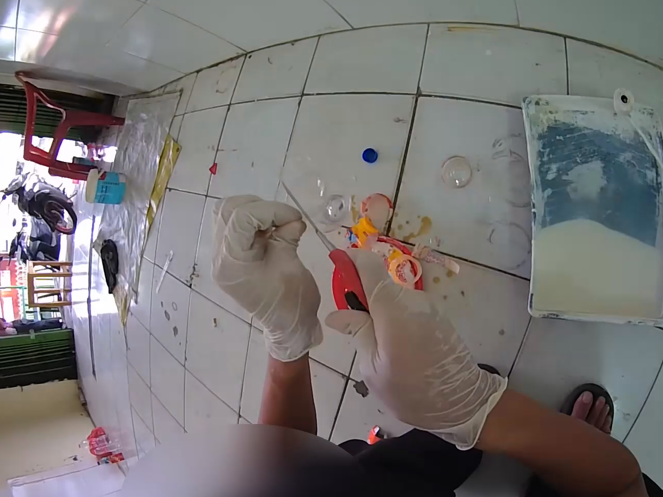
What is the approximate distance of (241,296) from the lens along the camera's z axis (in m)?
0.23

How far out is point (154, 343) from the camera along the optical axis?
1144 millimetres

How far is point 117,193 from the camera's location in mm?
1341

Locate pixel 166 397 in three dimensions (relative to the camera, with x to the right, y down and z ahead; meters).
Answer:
(-0.702, 0.624, 1.101)

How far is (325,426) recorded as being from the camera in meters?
0.65

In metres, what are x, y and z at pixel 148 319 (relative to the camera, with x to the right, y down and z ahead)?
(-0.791, 0.296, 1.175)

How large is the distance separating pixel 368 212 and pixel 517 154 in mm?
313

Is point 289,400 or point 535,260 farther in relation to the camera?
point 535,260

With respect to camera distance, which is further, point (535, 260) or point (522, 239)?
point (522, 239)

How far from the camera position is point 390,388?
0.19 m

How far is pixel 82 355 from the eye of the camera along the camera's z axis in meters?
2.18

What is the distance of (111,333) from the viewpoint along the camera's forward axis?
150.8 cm

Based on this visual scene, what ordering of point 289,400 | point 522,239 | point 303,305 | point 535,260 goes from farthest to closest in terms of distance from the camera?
point 522,239
point 535,260
point 289,400
point 303,305

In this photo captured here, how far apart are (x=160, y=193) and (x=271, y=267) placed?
1131mm

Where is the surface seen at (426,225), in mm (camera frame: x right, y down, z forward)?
(173, -44, 563)

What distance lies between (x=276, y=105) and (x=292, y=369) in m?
0.73

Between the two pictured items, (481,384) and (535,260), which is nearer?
(481,384)

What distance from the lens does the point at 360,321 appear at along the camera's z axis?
21.8 centimetres

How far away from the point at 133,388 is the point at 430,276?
5.371ft

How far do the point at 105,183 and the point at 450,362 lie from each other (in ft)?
5.56

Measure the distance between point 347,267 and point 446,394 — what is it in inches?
4.43

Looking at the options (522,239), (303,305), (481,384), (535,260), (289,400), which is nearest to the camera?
(481,384)

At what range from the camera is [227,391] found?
87.6 centimetres
